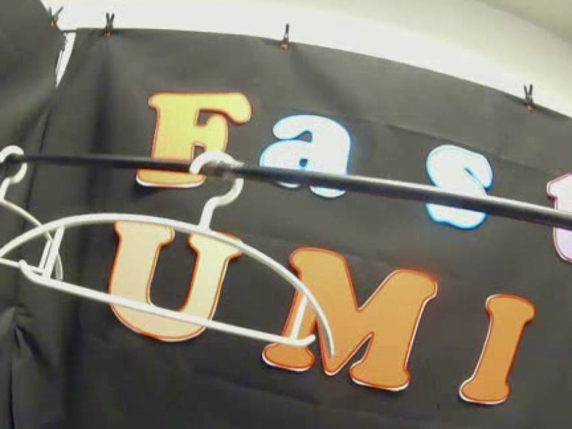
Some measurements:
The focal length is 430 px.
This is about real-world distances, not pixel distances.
- Let me check the distance from pixel (346,17) to pixel (43,408).
- 218.6 cm or so.
- Now determine: pixel (43,408) or pixel (90,105), which is farther from the camera?
- It's pixel (90,105).
- Which has the larger distance to the camera, pixel (252,392) or pixel (346,17)?
- Farther: pixel (346,17)
- Checking: how far is pixel (225,4) from pixel (90,105)?
- I get 112.6 cm.
